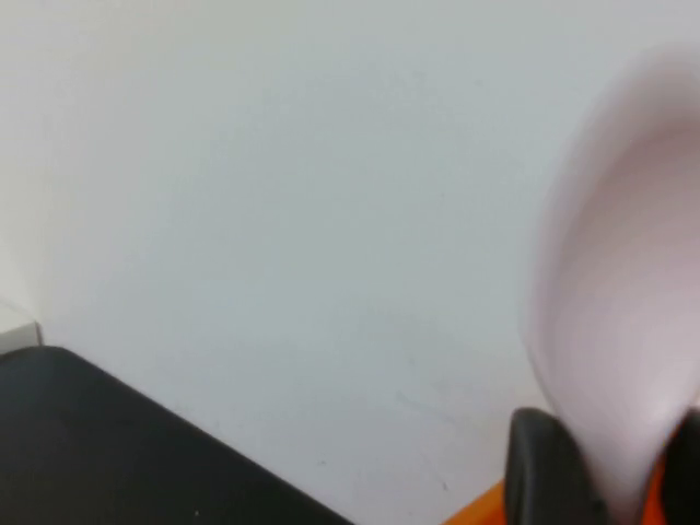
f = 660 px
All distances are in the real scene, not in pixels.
Question: What's the length of the vector from the spot at (x=44, y=480) to the spot at (x=112, y=465)? A rough figure will do.
Answer: 0.03 m

Question: Could you estimate how much farther the spot at (x=217, y=473) is from the camera than the spot at (x=533, y=493)? A rough figure will do.
Answer: 0.26 m

Question: What is the depth value of the spot at (x=112, y=465)? A rough figure will do.
Answer: 0.36 m

Question: The spot at (x=181, y=418) — depth? A rough figure will do.
Answer: 0.39 m

Question: Is the separation between the spot at (x=44, y=480) and the camera under 0.5 m? True or false?
Answer: True

Question: distance camera the spot at (x=59, y=475)
A rough figure will do.
Answer: 0.35 m

Question: Estimate the camera's range to the spot at (x=129, y=456). A rough figure will do.
Answer: 0.36 m

